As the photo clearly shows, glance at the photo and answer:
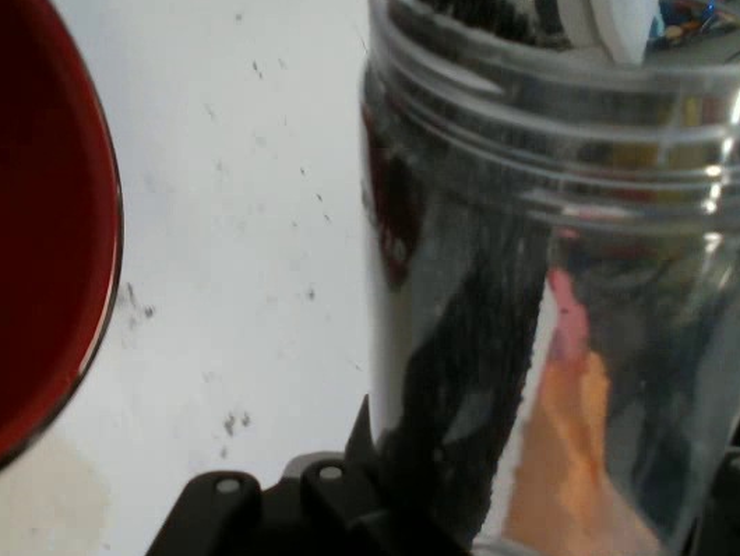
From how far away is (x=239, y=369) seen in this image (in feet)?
1.194

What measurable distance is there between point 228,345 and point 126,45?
130 mm

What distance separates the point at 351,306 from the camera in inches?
17.78

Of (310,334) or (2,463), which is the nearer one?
(2,463)

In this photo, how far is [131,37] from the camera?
342 millimetres

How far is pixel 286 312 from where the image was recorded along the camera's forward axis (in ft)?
1.315

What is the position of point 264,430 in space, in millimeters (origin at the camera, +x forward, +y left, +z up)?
(371, 46, -68)

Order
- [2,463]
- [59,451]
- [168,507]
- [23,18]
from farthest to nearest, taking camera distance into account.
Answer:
1. [168,507]
2. [59,451]
3. [23,18]
4. [2,463]

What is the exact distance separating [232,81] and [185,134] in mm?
49

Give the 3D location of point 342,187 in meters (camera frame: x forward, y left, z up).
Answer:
(0.467, 0.015, 0.050)

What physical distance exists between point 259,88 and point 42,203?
193 mm

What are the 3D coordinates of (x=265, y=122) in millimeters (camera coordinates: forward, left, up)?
(413, 51, 77)

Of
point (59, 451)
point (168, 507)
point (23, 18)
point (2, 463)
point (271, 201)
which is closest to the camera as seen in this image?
point (2, 463)

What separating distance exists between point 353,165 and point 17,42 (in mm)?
266

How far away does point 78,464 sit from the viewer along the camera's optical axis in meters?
0.285

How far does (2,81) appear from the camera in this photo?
9.24 inches

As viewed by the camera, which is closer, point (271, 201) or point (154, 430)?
point (154, 430)

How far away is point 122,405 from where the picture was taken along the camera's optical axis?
0.305 metres

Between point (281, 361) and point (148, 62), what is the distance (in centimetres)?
14.4

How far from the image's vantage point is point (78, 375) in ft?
0.714

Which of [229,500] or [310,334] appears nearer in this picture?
[229,500]

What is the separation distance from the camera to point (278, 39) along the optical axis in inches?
17.15

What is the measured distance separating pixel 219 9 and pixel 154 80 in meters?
0.067
